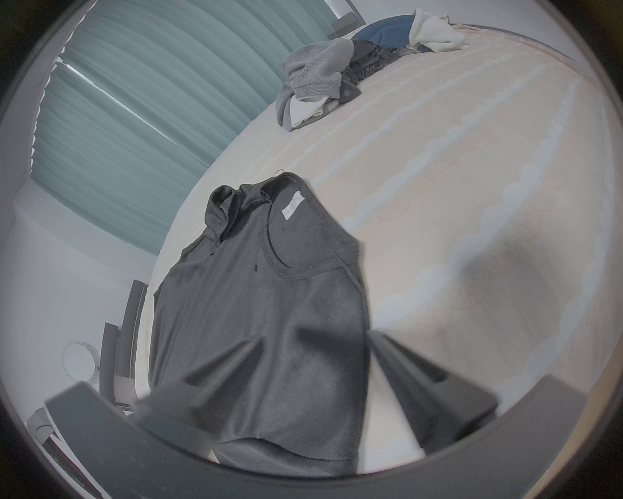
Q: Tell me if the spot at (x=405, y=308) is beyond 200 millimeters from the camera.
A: No.
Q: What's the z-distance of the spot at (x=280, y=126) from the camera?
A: 386 millimeters.
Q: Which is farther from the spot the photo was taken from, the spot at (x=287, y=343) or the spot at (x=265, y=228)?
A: The spot at (x=265, y=228).
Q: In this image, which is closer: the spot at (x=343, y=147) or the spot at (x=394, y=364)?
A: The spot at (x=394, y=364).
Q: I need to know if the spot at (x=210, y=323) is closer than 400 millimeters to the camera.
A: Yes.
